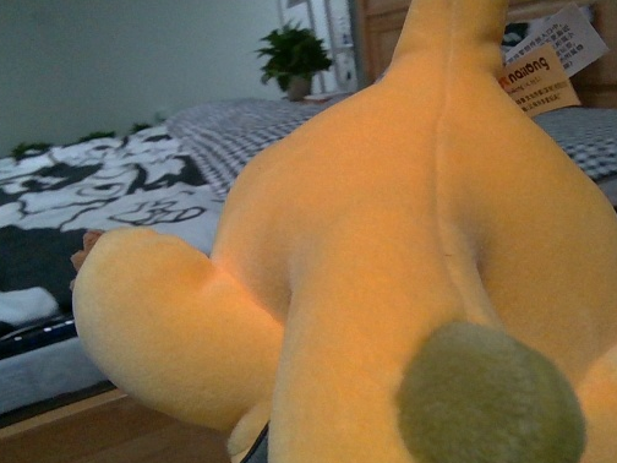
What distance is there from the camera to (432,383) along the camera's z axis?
0.210ft

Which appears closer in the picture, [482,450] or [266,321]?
[482,450]

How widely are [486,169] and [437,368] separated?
6.8 centimetres

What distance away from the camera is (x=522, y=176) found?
12.1 centimetres

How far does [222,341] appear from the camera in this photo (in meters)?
0.12

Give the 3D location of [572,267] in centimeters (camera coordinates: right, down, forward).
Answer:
(6.6, 0.9, 11.8)

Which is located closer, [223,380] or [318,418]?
[318,418]

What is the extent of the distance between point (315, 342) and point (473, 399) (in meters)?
0.03

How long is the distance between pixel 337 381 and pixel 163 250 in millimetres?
77

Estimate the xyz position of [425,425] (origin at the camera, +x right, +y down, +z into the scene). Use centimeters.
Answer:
(1.5, 2.5, 6.1)

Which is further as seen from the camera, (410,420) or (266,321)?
(266,321)

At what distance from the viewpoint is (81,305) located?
5.06 inches

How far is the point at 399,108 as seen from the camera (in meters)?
0.13

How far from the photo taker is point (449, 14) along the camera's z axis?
0.494ft

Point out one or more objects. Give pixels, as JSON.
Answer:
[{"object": "paper tag", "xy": [539, 69]}]

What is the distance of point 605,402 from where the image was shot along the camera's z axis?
0.11m

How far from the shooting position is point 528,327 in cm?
11.4
